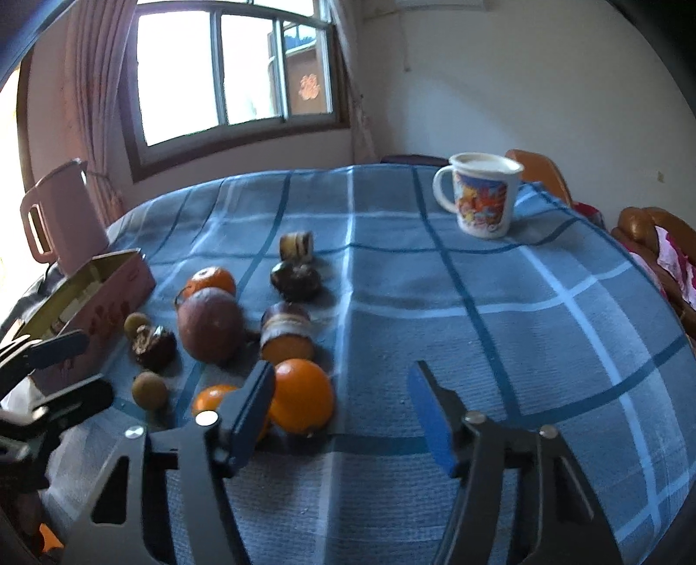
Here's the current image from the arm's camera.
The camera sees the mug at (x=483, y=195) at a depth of 0.26 m.
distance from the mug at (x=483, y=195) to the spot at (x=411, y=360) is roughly 0.23 m
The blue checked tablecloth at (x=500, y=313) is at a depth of 0.19 m.
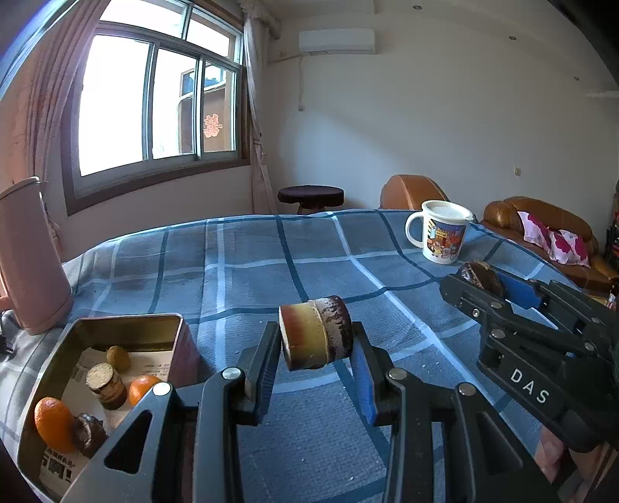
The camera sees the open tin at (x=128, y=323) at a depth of 0.18 m.
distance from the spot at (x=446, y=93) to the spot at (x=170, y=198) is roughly 2.71 m
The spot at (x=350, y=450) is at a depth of 0.13 m.
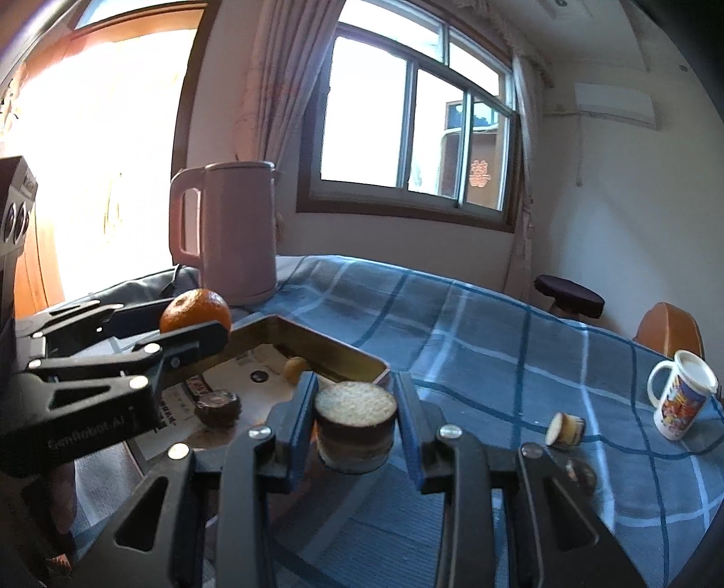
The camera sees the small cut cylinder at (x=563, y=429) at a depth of 0.18 m.
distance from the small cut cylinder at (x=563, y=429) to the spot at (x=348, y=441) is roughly 0.21 m
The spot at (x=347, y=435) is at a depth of 0.09 m.
